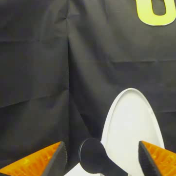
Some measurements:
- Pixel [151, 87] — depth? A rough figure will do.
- ~101 centimetres
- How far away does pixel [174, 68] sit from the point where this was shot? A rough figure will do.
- ~94 centimetres
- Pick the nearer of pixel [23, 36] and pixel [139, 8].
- Pixel [23, 36]
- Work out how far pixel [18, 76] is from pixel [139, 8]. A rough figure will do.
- ~94 centimetres
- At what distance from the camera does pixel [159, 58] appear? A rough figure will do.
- ~97 centimetres
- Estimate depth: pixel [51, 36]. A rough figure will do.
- ~97 centimetres
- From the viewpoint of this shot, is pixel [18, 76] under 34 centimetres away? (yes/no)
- No
